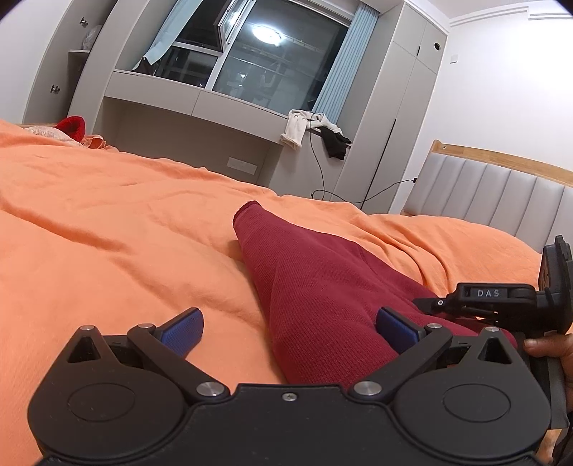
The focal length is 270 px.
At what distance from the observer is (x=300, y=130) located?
1.572m

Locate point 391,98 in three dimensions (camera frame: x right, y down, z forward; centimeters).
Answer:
(74.3, -112.7, 168.9)

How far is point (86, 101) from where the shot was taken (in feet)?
3.813

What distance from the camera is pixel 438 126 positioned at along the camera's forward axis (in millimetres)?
1654

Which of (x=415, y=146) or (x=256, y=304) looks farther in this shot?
(x=415, y=146)

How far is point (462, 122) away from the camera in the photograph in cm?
143.2

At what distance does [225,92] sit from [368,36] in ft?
4.663

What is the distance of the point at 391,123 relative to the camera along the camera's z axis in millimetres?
1762

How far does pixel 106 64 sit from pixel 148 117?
2.127ft

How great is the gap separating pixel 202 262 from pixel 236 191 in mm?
301

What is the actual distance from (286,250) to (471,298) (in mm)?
155

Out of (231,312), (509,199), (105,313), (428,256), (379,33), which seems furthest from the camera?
(379,33)

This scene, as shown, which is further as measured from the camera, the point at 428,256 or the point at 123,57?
the point at 123,57

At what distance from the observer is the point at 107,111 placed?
1.343 metres

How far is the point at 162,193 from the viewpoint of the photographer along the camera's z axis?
0.324 metres

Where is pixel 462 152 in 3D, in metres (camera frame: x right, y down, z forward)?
(0.945, -0.533, 1.210)

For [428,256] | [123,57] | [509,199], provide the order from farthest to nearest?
1. [123,57]
2. [509,199]
3. [428,256]

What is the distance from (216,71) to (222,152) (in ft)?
2.437

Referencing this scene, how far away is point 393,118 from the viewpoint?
1.752 meters

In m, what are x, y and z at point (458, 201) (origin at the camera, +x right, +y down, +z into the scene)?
(0.831, -0.235, 1.152)

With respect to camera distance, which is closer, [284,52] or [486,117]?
[486,117]

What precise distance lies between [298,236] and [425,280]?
0.998ft

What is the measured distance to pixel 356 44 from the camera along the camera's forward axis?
6.015ft
